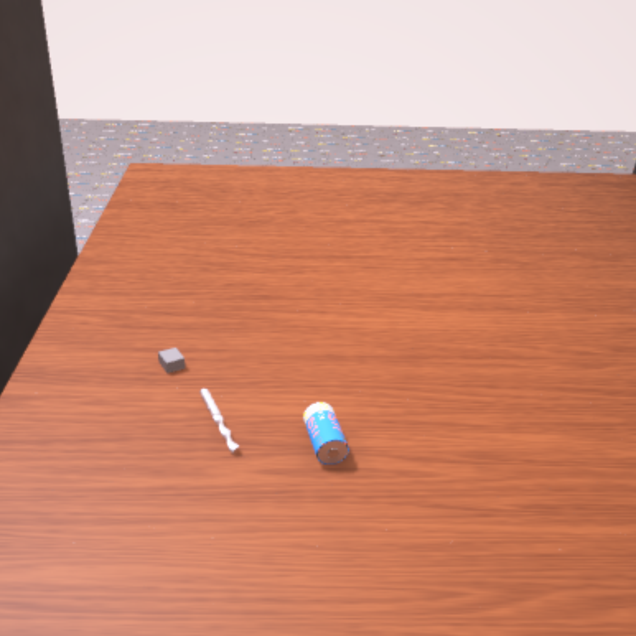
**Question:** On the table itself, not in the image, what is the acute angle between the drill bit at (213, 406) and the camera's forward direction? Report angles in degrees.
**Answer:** Roughly 28°.

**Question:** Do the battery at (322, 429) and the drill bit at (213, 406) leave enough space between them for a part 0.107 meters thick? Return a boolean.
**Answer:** False

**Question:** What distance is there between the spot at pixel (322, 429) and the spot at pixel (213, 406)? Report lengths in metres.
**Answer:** Roughly 0.131 meters.

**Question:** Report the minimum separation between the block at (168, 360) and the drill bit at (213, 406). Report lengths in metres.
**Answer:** Roughly 0.059 meters.

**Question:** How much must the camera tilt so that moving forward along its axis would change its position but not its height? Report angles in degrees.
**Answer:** Roughly 29°.

